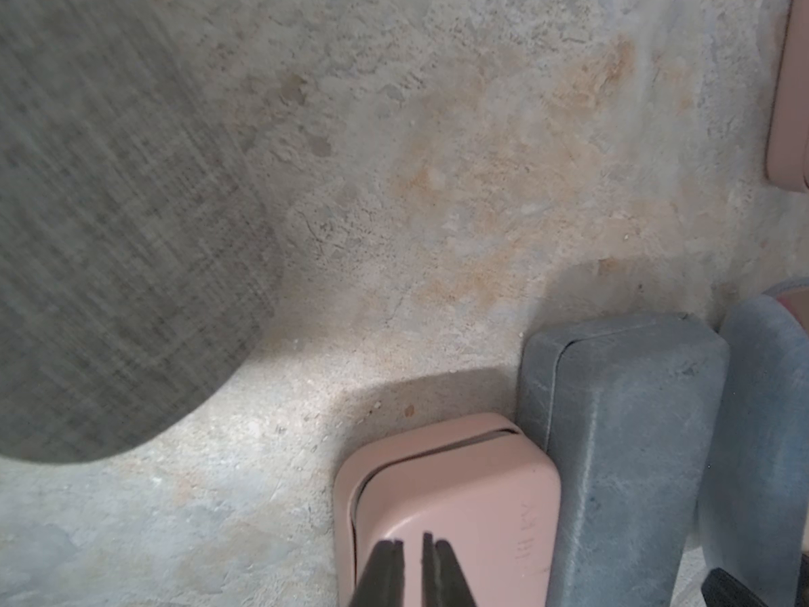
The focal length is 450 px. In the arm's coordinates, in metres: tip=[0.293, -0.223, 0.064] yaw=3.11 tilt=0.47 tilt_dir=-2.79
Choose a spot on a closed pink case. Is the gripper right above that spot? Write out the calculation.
Closed pink case: at (458, 504)
Spot straight below the gripper: (343, 427)
Gap right in the image ≈ 0.023 m
Gap up in the image ≈ -0.013 m
Image right, in the arm's axes = (cos(yaw), sin(yaw)) = (cos(3.11), sin(3.11)) = (-1.000, 0.032)
Image up, in the arm's axes = (-sin(yaw), cos(yaw)) = (-0.032, -1.000)
Move = gap right * image right + gap up * image up = 0.023 * (-1.000, 0.032) + (-0.013) * (-0.032, -1.000) = (-0.023, 0.014) m
Goal = tip + move = (0.293, -0.223) + (-0.023, 0.014) = (0.270, -0.209) m
Distance to move = sqrt((-0.023)^2 + 0.014^2) = 0.027 m
Lined up (within 0.02 m)? 0.027 >= 0.02, so no
